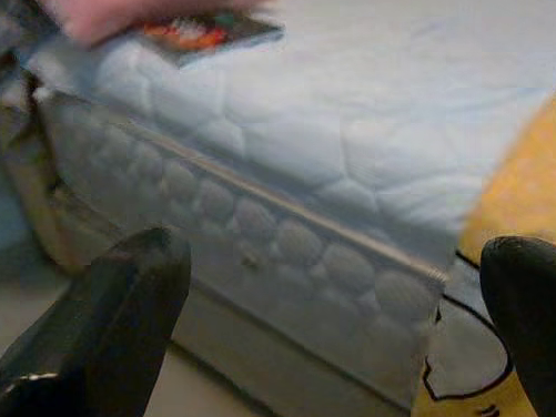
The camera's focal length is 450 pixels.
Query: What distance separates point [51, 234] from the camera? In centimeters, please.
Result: around 102.8 cm
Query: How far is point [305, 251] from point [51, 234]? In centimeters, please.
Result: around 74.2 cm
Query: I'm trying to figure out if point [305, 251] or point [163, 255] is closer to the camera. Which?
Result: point [163, 255]
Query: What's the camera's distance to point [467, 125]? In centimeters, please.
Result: around 48.8 cm
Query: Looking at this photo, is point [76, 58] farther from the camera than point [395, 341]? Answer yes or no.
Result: yes
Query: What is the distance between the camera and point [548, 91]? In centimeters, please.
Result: around 56.1 cm
